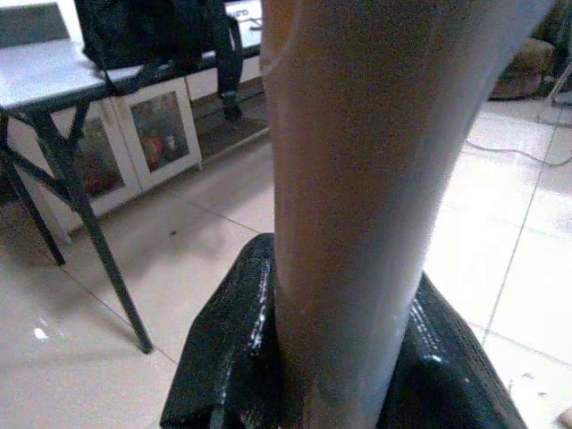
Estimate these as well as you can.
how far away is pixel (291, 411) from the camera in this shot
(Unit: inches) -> Approximately 2.6 in.
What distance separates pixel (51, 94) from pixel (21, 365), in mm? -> 731 mm
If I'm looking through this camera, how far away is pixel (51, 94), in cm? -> 58.0 cm.
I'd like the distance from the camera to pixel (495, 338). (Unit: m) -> Maybe 0.889 m.
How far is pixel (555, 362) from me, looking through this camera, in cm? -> It's about 83.3 cm away.
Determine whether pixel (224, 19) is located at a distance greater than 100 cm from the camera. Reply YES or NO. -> NO
